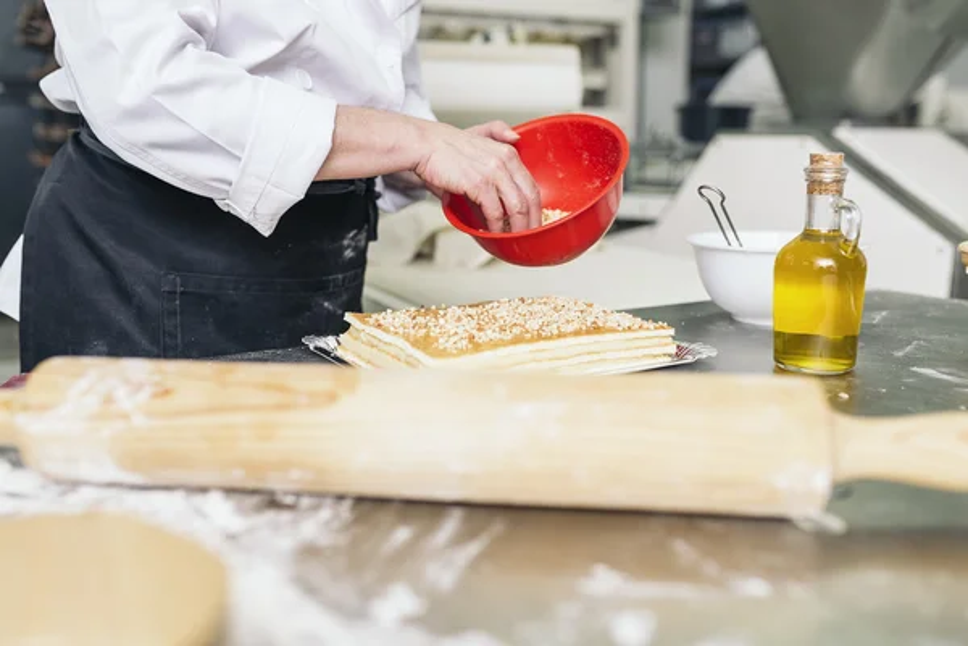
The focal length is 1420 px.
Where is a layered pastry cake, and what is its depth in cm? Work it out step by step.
Location: (507, 336)
Opposite edges: (342, 336), (675, 343)
Apparent span = sqrt((675 - 342)^2 + (343 - 336)^2) = 333 px
True span ≈ 30.7 cm
Distance = focal length * true span / apparent span = 1420 * 30.7 / 333 = 130.9 cm
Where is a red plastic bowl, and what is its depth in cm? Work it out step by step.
Location: (562, 184)
Opposite edges: (492, 254), (618, 128)
Apparent span = sqrt((618 - 492)^2 + (254 - 128)^2) = 178 px
True span ≈ 19.9 cm
Distance = focal length * true span / apparent span = 1420 * 19.9 / 178 = 158.8 cm
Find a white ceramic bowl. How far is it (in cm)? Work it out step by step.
Location: (741, 272)
Opposite edges: (718, 231), (765, 327)
Apparent span = sqrt((765 - 718)^2 + (327 - 231)^2) = 107 px
True span ≈ 11.5 cm
Distance = focal length * true span / apparent span = 1420 * 11.5 / 107 = 152.6 cm
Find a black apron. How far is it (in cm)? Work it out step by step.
Location: (181, 265)
Opposite edges: (23, 262), (362, 268)
Apparent span = sqrt((362 - 23)^2 + (268 - 262)^2) = 339 px
True span ≈ 39.4 cm
Distance = focal length * true span / apparent span = 1420 * 39.4 / 339 = 165.0 cm
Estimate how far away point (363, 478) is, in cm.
106.1
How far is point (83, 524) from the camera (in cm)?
99.8
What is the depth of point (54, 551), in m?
0.979
